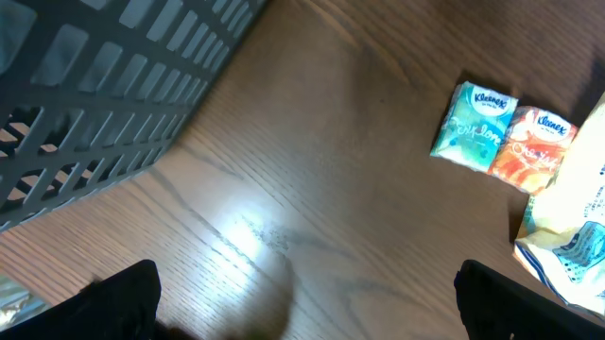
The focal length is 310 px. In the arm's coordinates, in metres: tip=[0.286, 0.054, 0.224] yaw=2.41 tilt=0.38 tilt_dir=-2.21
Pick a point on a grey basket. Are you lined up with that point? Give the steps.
Grey basket: at (95, 85)
Spot straight below the gripper: (311, 185)
Gap right in the image: about -0.106 m
Gap up in the image: about 0.072 m
Image right, in the arm's axes = (cos(yaw), sin(yaw)) = (cos(2.41), sin(2.41)) = (-0.744, 0.668)
Image up, in the arm's axes = (-sin(yaw), cos(yaw)) = (-0.668, -0.744)
Move = gap right * image right + gap up * image up = -0.106 * (-0.744, 0.668) + 0.072 * (-0.668, -0.744) = (0.031, -0.124) m
New position = tip + move = (0.286, 0.054) + (0.031, -0.124) = (0.317, -0.070) m
Length of the move = sqrt(0.031^2 + (-0.124)^2) = 0.128 m
Lined up (within 0.02 m)? 0.128 >= 0.02, so no
